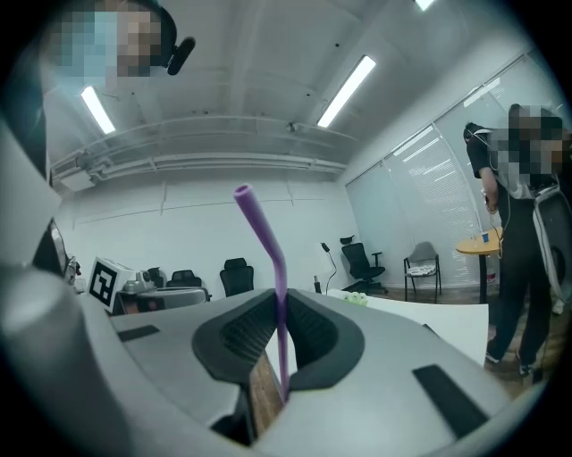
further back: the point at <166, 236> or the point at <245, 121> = the point at <245, 121>
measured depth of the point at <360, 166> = 2.52 m
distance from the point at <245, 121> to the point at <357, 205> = 2.91 m
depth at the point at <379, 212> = 2.29 m
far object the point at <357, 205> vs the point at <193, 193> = the point at <357, 205>
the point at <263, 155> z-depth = 2.08 m
